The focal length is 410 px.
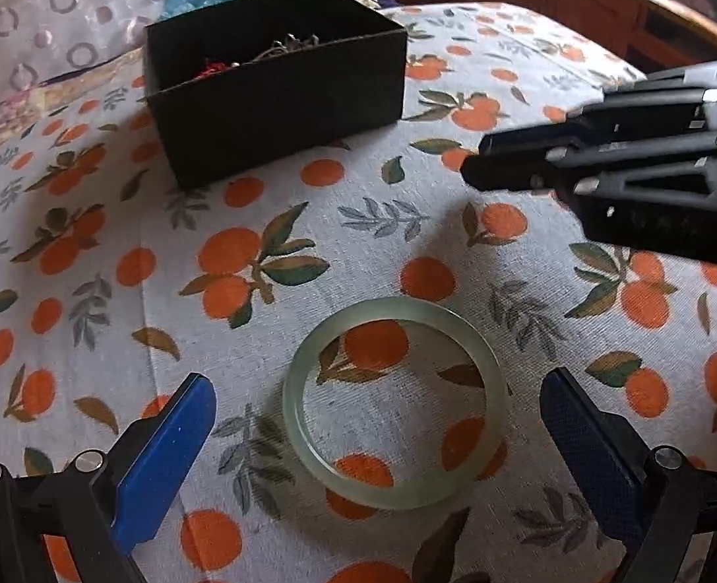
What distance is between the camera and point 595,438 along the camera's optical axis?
7.5 cm

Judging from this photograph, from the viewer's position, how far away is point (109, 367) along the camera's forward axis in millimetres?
135

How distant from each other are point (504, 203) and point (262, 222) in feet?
0.363

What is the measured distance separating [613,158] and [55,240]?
0.251 m

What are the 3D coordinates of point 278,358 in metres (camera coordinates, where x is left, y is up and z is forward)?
(0.028, -0.023, 0.138)

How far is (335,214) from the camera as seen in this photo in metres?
0.174

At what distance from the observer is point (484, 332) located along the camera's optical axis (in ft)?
0.464

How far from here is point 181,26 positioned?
20.7 cm

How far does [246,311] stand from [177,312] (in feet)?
0.095

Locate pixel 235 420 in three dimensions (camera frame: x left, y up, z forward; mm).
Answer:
(41, -43, 125)

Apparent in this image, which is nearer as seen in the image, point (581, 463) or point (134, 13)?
point (581, 463)

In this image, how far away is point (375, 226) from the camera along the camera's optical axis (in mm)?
170

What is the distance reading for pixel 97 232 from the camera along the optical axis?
173mm

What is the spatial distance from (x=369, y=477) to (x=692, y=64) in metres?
1.322

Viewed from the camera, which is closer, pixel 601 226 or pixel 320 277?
pixel 601 226

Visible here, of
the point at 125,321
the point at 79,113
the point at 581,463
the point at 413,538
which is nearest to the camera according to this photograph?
the point at 581,463

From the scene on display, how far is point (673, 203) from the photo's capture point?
0.245 ft

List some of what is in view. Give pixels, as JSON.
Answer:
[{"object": "pale green jade bangle", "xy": [396, 403]}]
